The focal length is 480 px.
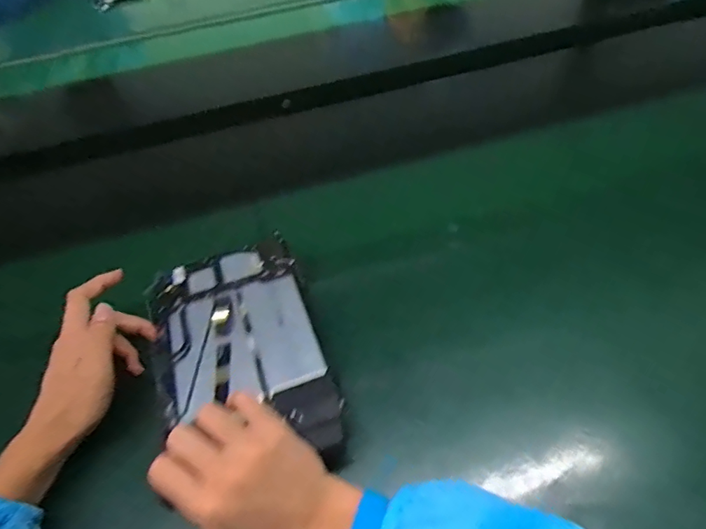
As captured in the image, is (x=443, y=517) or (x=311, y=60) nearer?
(x=443, y=517)

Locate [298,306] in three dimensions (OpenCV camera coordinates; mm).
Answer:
(-55, 42, 479)

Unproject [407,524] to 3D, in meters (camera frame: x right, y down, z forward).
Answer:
(0.038, 0.180, 0.333)

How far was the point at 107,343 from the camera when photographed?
1.420ft

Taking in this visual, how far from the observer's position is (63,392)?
412 mm

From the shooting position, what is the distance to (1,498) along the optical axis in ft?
1.22

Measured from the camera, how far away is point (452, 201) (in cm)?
59.8

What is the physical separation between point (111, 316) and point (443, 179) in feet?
1.29

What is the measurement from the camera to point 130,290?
507 millimetres

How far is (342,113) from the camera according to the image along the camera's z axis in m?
0.83

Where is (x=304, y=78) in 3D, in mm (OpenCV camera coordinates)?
(-104, -396, 1024)

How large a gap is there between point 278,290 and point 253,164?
0.32m

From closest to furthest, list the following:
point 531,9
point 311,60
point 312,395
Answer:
point 312,395 < point 311,60 < point 531,9

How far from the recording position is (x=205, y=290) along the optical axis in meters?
0.51

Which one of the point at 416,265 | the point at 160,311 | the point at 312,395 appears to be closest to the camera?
the point at 312,395

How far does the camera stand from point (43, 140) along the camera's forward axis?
0.55 meters

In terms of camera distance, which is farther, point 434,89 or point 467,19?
point 467,19

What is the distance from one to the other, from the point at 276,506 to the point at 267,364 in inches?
5.27

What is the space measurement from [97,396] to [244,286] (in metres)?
0.17

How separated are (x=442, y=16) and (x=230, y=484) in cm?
136.2

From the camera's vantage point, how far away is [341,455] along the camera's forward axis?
0.40 meters

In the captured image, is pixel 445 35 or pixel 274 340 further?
pixel 445 35

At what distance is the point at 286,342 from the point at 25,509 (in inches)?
9.49
